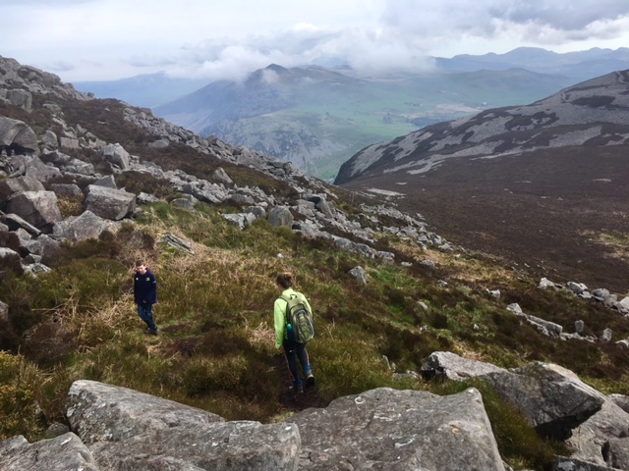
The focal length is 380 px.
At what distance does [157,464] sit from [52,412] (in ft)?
9.22

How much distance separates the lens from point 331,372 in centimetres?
849

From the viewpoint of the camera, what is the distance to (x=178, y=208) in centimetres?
2294

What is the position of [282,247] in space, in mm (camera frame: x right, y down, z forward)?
(-1810, 696, 21500)

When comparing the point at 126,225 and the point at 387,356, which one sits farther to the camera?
the point at 126,225

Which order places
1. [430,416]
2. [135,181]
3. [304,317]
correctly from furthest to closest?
[135,181] → [304,317] → [430,416]

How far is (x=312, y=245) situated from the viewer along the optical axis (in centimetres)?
2312

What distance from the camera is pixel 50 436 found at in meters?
5.41

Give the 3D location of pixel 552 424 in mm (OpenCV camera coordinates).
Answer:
(4730, 3755, 7531)

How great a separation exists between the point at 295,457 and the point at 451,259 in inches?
1215

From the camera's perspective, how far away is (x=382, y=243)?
33.5 metres

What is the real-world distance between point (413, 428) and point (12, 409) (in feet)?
19.3

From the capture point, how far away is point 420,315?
16625 mm

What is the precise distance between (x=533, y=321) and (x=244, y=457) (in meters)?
19.5

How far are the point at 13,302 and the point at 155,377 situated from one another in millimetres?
4688

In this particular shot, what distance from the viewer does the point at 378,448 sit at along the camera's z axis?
17.9ft

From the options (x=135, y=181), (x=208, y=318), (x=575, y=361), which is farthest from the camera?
(x=135, y=181)

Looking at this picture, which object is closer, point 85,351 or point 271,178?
point 85,351

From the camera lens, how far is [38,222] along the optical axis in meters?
16.2

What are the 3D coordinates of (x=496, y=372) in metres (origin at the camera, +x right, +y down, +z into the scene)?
(4.14, 3.11, 8.62)

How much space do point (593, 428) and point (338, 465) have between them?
6591mm

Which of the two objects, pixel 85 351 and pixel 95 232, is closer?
pixel 85 351

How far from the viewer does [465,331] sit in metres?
16.6
